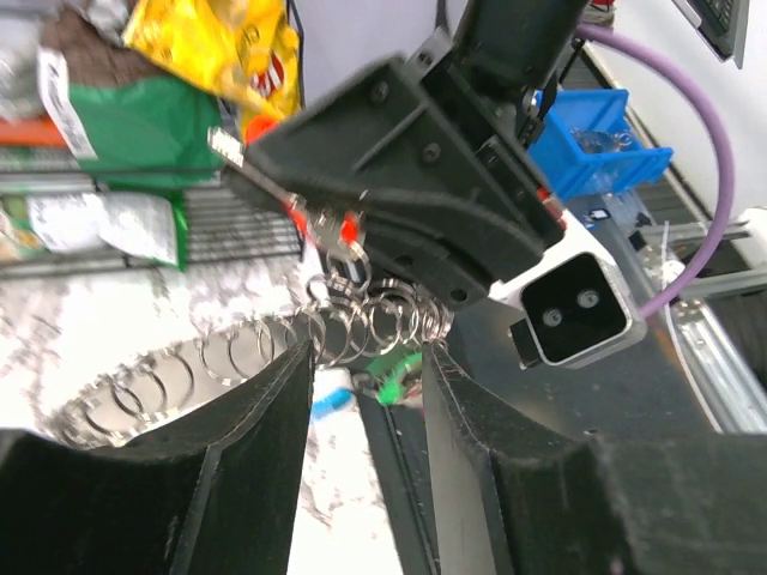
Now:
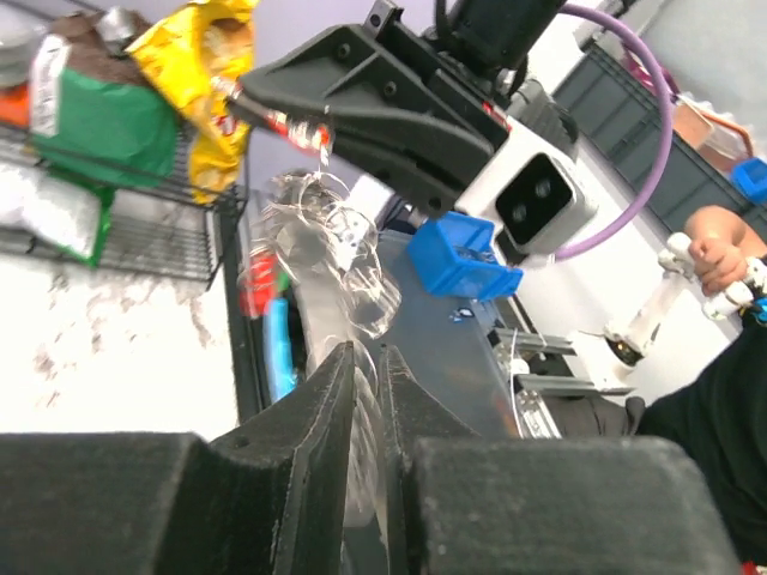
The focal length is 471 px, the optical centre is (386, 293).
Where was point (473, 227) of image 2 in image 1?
[599, 102]
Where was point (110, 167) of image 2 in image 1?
[162, 172]
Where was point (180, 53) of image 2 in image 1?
[185, 21]
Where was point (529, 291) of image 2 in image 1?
[676, 139]
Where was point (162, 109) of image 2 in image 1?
[190, 92]
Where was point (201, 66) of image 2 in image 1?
[217, 24]
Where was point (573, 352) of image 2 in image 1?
[747, 234]
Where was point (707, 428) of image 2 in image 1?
out of view
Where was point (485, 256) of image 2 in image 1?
[619, 140]
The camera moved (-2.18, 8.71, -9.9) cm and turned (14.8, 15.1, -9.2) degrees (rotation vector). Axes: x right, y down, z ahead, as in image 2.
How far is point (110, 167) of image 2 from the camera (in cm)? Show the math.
Same point in image 1: (162, 172)
Lens distortion: small
Without the rotation = (162, 172) rotated by (-14.8, -15.1, 9.2) degrees = (16, 237)
Disparity in x = 16 - 110 = -94 px
Pixels from centre = 16 - 386 = -370 px
Depth = (focal length * move right - pixels from centre * move ahead) / disparity = (471 * (-2.18) - (-370) * (-9.9)) / (-94) = (-1026.78 - 3663) / (-94) = -4689.78 / (-94) = 49.9 cm
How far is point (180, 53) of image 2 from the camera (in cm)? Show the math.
Same point in image 1: (185, 21)
Lens distortion: small
Without the rotation = (185, 21) rotated by (-14.8, -15.1, 9.2) degrees = (94, 102)
Disparity in x = 94 - 180 = -86 px
Pixels from centre = 94 - 386 = -292 px
Depth = (focal length * move right - pixels from centre * move ahead) / disparity = (471 * (-2.18) - (-292) * (-9.9)) / (-86) = (-1026.78 - 2890.8) / (-86) = -3917.58 / (-86) = 45.6 cm
